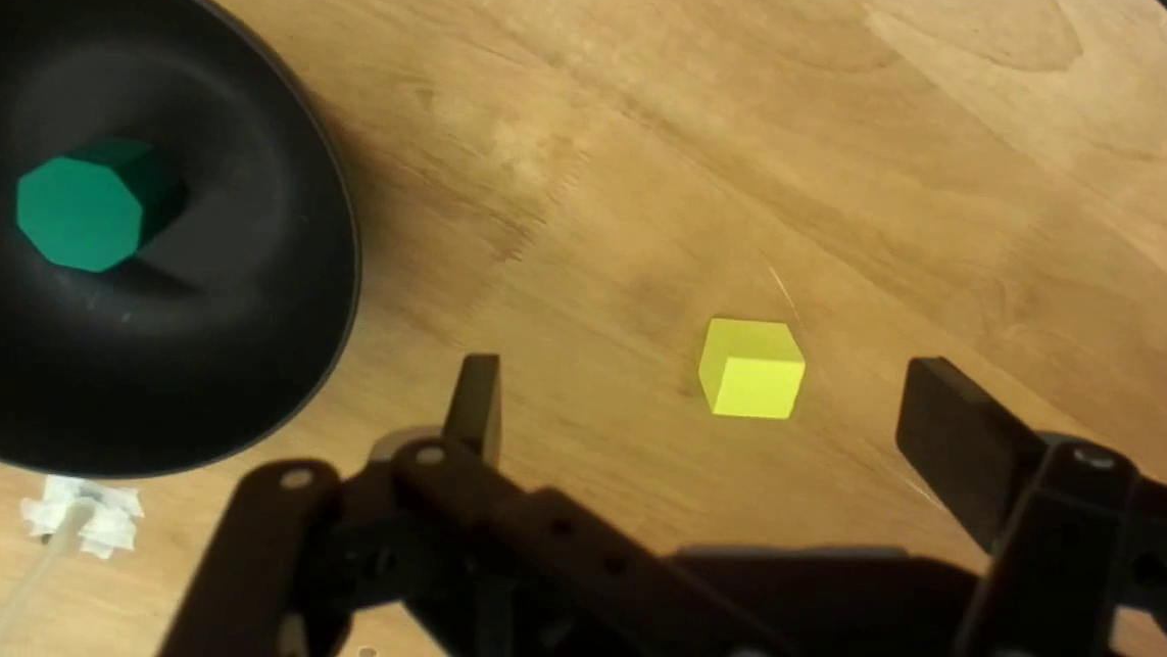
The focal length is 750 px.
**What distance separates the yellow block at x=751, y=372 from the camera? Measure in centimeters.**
30.8

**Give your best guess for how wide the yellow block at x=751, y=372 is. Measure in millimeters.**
43

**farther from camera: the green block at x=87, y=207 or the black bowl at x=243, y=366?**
black bowl

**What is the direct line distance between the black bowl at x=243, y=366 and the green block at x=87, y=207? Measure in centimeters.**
7.7

